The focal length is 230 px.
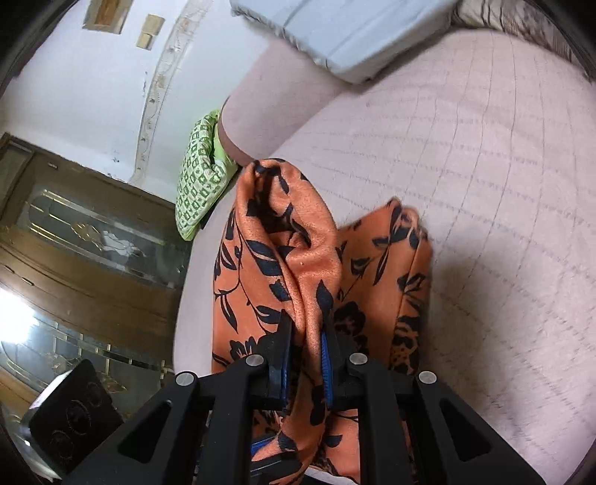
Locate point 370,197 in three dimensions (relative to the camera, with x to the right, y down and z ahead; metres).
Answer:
(0.079, -0.061, 0.246)

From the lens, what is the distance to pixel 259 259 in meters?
0.11

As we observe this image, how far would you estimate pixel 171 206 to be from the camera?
51.34 inches

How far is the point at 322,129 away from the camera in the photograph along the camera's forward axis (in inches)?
15.98

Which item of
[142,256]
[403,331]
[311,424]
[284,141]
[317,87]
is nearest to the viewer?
[311,424]

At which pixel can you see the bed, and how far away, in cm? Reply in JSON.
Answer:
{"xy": [484, 187], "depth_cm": 13.6}

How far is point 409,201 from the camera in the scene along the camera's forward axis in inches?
7.83

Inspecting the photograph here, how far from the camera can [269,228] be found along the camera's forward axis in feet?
0.42

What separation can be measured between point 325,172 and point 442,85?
0.22 m

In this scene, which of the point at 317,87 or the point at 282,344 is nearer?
the point at 282,344

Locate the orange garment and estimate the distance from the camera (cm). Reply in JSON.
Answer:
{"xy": [283, 253], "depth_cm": 11.5}

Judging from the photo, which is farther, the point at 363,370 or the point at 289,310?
the point at 289,310

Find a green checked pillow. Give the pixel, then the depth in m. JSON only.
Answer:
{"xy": [197, 183], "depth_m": 0.729}

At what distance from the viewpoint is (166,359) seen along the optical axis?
1.10 meters

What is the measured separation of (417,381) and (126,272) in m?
1.48

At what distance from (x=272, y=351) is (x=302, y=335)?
0.02m

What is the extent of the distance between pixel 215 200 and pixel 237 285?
28.78 inches

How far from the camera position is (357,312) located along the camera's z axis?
159 millimetres

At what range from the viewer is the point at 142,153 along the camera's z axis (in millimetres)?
993

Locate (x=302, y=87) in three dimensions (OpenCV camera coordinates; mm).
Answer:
(4, -379, 432)
